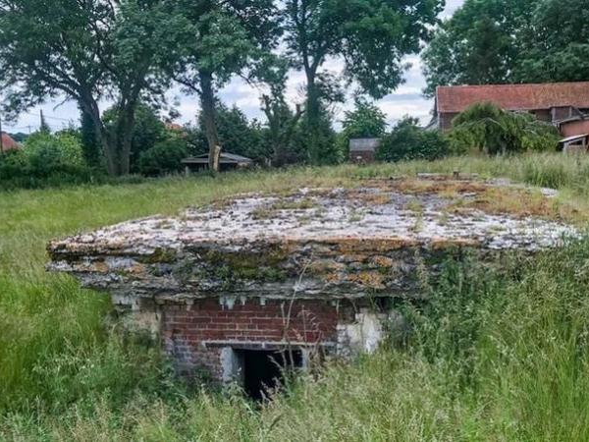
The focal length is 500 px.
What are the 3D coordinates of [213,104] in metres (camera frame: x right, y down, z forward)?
(-4.69, -6.75, 29.18)

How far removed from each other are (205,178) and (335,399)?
19.4 meters

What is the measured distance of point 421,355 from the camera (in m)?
2.83

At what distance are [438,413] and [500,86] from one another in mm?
36531

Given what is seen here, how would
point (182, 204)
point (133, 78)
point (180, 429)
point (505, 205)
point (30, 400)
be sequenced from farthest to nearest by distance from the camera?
point (133, 78), point (182, 204), point (505, 205), point (30, 400), point (180, 429)

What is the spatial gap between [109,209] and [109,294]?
330 inches

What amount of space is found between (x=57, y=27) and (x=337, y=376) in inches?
1016

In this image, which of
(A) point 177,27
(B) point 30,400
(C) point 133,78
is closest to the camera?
(B) point 30,400

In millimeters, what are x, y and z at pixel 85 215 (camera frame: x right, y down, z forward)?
(-4676, -121, 11373)

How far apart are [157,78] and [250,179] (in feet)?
49.3

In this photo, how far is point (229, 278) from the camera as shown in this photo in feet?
12.2

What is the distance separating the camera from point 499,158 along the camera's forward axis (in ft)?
44.6

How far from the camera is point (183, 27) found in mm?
22780

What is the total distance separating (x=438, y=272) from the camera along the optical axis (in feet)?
11.1

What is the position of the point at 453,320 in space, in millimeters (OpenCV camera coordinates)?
(997, 627, 3113)

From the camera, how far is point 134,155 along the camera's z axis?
34.0m

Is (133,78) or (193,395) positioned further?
(133,78)

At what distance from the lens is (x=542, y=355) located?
250cm

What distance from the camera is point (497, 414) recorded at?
7.07 ft

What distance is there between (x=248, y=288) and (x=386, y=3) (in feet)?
88.5

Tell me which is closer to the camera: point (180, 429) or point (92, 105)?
point (180, 429)

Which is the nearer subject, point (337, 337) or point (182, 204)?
point (337, 337)

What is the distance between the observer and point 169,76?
27511 mm
